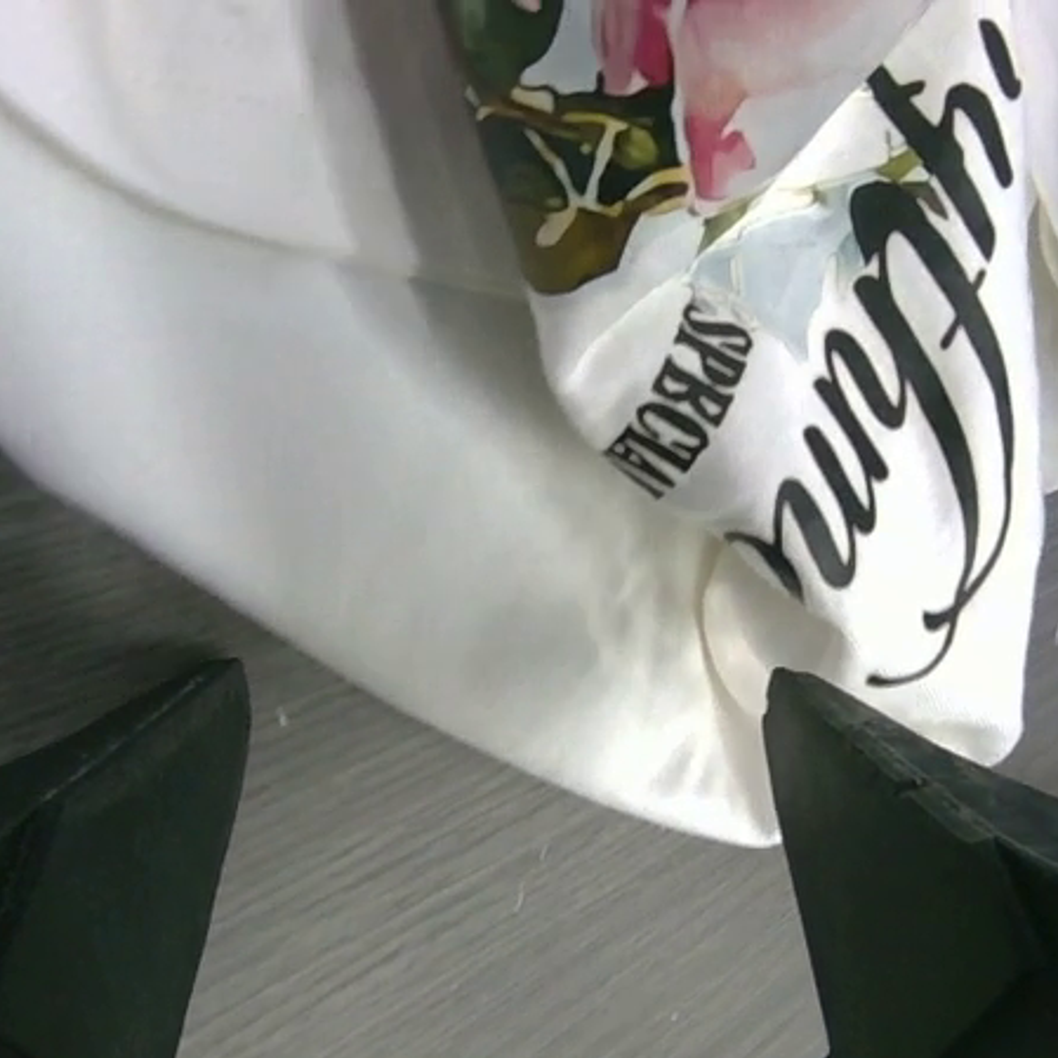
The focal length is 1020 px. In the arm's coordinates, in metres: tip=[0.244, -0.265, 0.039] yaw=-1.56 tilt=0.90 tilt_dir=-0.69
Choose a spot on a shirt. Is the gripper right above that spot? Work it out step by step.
Shirt: pixel (300, 448)
Going straight down, the gripper lands at: (439, 668)
Gap right in the image ≈ -0.024 m
Gap up in the image ≈ 0.036 m
Image right, in the arm's axes = (cos(yaw), sin(yaw)) = (cos(-1.56), sin(-1.56)) = (0.011, -1.000)
Image up, in the arm's axes = (-sin(yaw), cos(yaw)) = (1.000, 0.011)
Move = gap right × image right + gap up × image up = -0.024 × (0.011, -1.000) + 0.036 × (1.000, 0.011) = (0.036, 0.024) m
Target = tip + move = (0.244, -0.265) + (0.036, 0.024) = (0.280, -0.241) m
Length of the move = √(0.036² + 0.024²) = 0.043 m
Lined up (within 0.02 m)? 0.043 ≥ 0.02, so no
